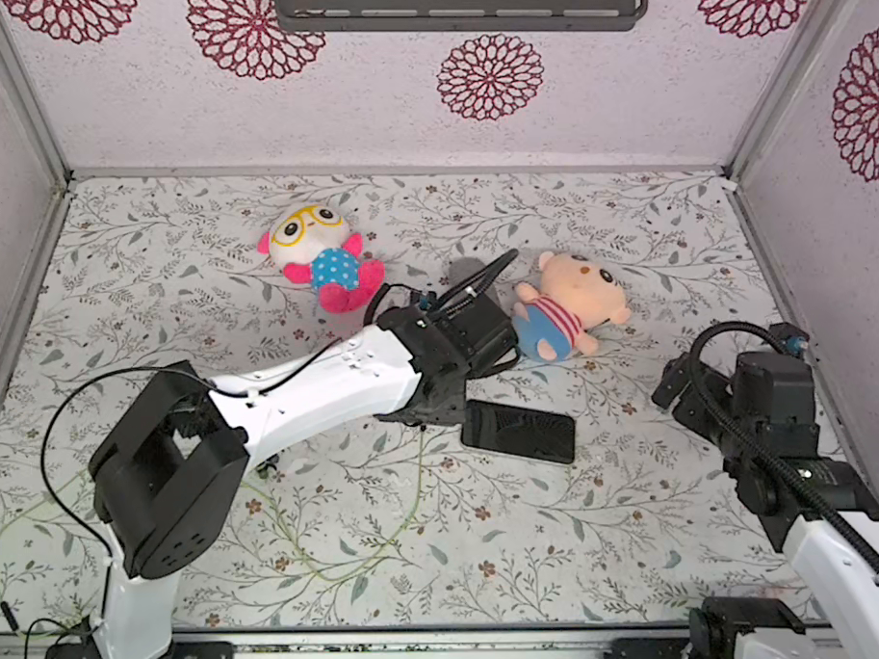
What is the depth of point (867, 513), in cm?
55.2
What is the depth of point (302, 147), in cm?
125.0
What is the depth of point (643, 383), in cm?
98.2
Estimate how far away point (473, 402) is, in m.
0.964
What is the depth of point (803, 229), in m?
1.115
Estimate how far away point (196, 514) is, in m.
0.474
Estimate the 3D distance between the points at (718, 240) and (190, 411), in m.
0.938
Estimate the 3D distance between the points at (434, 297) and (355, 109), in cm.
48.5
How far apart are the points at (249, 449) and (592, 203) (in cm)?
86.8
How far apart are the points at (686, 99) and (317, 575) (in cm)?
91.7
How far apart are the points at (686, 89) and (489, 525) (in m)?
0.755
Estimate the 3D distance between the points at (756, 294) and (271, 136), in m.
0.809
